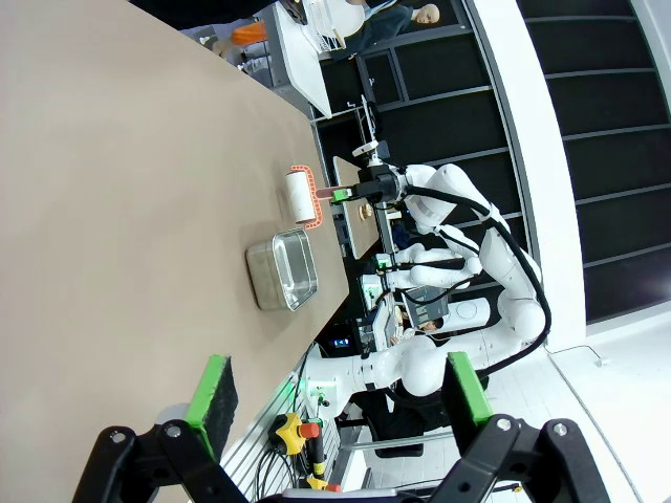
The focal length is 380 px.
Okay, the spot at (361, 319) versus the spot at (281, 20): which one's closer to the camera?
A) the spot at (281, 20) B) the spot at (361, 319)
A

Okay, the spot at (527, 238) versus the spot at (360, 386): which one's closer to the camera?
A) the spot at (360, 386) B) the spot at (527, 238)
A

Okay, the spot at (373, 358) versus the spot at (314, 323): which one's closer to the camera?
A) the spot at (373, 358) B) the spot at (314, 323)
B

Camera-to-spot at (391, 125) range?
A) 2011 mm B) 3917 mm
B

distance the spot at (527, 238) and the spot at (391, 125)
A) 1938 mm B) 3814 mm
A

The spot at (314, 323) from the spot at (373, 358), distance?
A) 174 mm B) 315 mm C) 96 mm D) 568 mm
B

